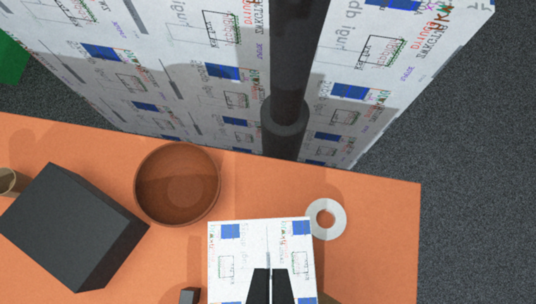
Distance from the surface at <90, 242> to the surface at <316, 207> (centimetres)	33.9
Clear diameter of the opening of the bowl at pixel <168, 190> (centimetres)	12.9
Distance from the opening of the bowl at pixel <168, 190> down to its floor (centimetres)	5.5
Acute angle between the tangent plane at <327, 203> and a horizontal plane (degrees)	0
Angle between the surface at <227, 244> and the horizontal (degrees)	0
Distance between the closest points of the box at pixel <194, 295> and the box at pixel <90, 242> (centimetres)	11.0
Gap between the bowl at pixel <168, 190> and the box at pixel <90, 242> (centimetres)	1.3
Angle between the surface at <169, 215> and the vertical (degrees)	44
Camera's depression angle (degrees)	72
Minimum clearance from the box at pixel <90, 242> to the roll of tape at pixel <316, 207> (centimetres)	25.6
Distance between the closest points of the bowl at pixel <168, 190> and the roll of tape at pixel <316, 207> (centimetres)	14.3
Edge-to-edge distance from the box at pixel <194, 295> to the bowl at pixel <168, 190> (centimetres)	8.7
